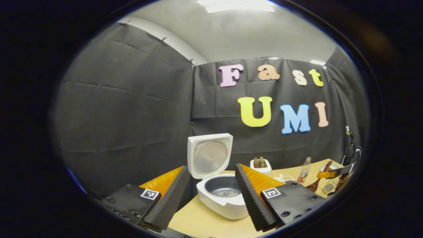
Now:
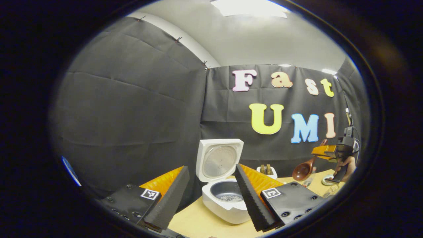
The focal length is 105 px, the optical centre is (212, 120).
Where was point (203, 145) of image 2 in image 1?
[191, 142]
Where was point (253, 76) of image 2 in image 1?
[240, 71]
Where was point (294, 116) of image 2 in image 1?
[283, 107]
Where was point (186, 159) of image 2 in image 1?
[179, 158]
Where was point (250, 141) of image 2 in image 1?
[241, 135]
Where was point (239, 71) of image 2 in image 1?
[225, 66]
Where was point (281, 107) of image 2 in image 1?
[270, 99]
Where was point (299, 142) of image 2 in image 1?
[290, 132]
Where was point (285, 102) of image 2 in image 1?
[273, 94]
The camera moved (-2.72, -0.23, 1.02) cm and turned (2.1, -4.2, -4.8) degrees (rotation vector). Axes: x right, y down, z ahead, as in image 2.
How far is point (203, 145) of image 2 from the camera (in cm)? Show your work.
In image 1: (191, 142)
Lens distortion: small
With the camera's turn undone = (191, 142) rotated by (-2.1, 4.2, 4.8) degrees = (197, 144)
Shift in x = 197 - 203 = -6 px, too small to triangulate
Estimated depth ≈ 40.8 cm
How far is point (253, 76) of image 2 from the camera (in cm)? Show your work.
In image 1: (240, 71)
Lens distortion: too large to triangulate
Estimated depth ≈ 109.5 cm
